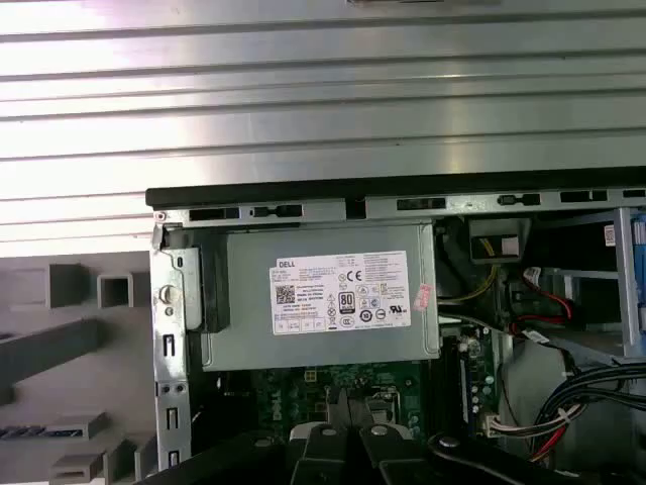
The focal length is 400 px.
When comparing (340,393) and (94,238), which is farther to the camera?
(94,238)

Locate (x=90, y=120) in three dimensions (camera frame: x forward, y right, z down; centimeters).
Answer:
(38.2, -22.3, -12.3)

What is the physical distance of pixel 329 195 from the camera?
0.708ft

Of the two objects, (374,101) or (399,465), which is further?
(374,101)

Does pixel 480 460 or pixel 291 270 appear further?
pixel 291 270

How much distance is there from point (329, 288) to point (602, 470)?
35.6 centimetres

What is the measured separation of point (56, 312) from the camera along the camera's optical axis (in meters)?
0.367

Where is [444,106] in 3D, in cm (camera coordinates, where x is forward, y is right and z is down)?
(38.8, 12.0, -13.8)

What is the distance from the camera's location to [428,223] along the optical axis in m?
0.228

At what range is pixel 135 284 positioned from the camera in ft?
1.113

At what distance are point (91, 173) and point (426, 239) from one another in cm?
32.6

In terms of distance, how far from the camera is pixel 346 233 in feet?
0.740

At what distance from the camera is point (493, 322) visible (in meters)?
0.363

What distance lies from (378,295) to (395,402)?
7.12 inches

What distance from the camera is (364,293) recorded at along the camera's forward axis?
226mm

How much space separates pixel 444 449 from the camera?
10.8 centimetres

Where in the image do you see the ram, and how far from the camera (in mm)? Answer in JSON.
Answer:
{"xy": [41, 431], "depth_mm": 349}

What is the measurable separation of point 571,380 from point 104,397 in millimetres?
407
